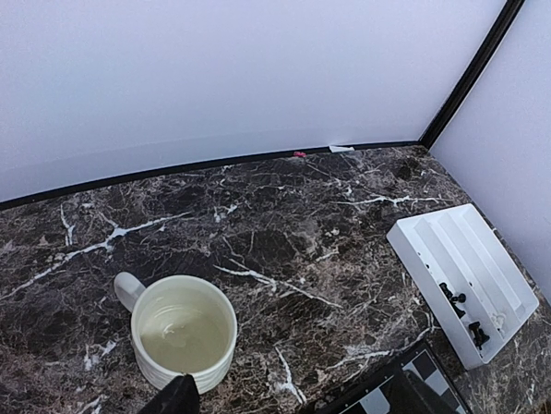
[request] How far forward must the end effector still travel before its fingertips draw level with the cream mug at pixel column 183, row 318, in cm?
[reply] About 16.8 cm.
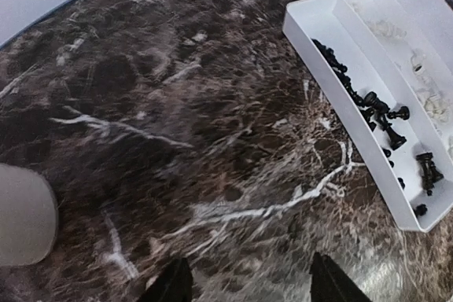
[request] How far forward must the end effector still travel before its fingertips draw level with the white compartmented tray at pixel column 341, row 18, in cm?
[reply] About 26.4 cm.
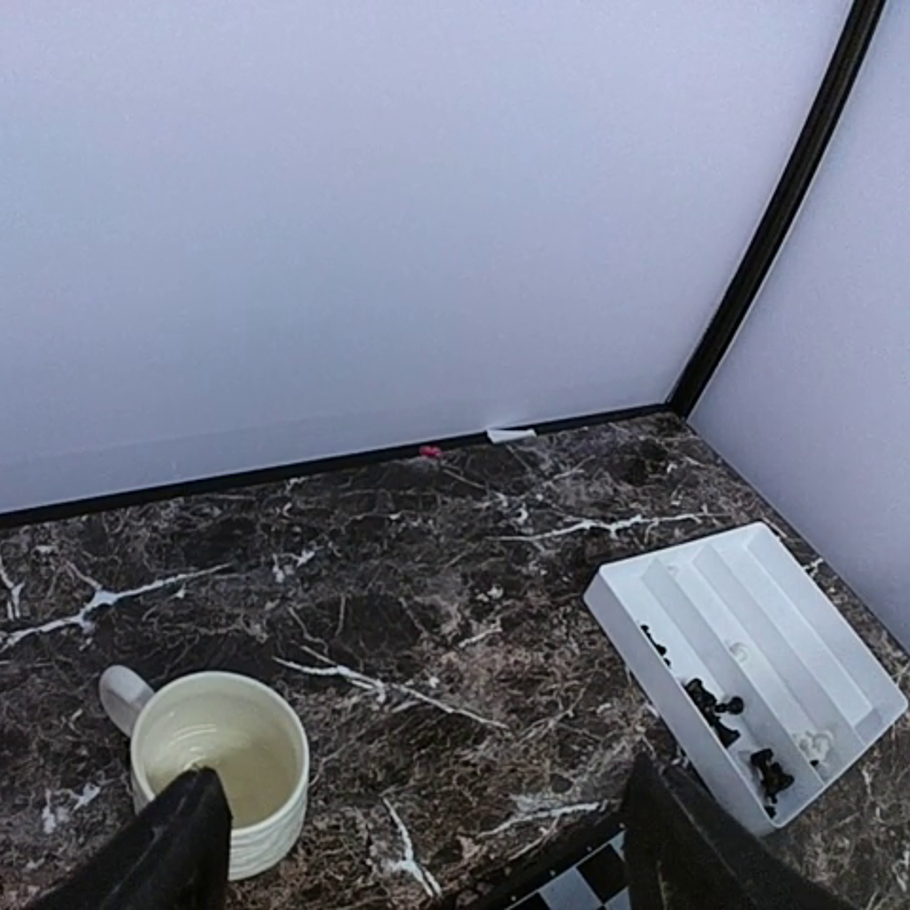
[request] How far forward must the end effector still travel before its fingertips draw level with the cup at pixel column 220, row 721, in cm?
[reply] About 18.0 cm.
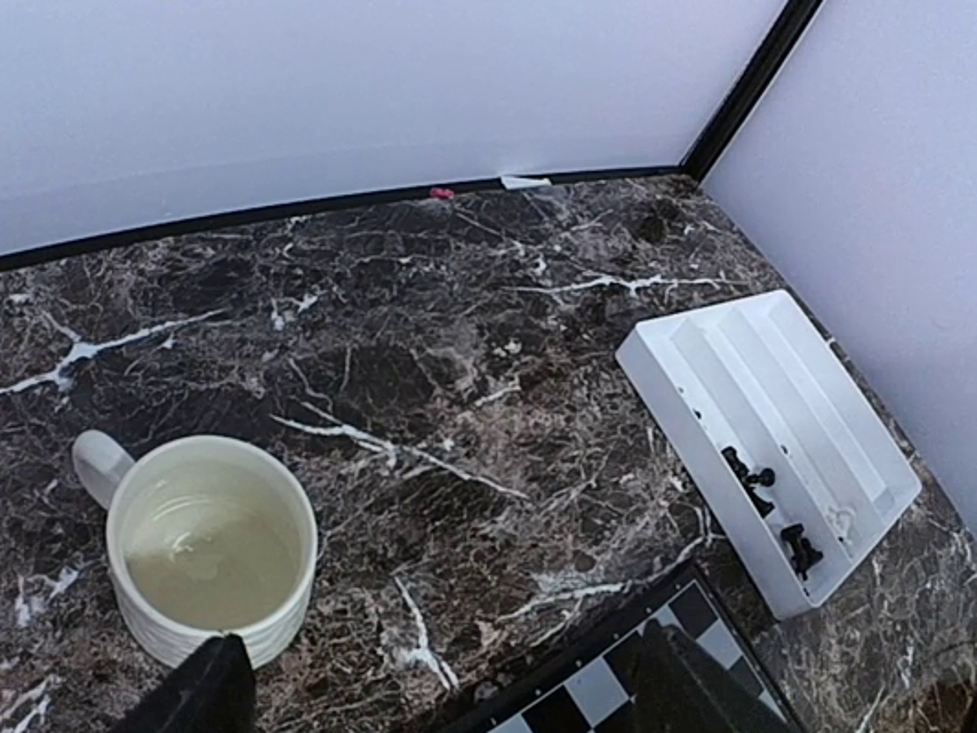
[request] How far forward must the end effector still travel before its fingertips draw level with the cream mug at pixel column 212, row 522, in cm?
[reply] About 16.7 cm.
